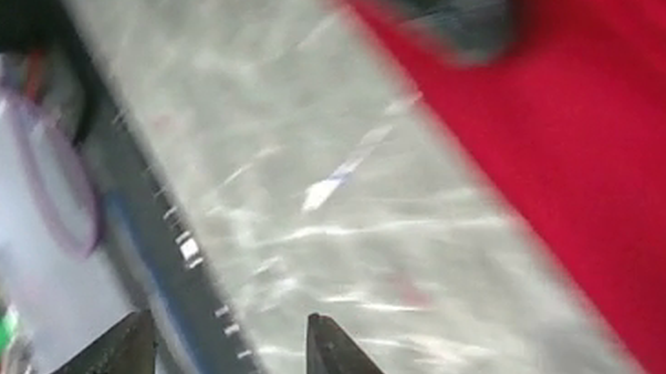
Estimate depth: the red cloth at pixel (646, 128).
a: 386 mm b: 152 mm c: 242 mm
b
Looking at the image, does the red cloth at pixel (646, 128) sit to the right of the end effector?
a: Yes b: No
a
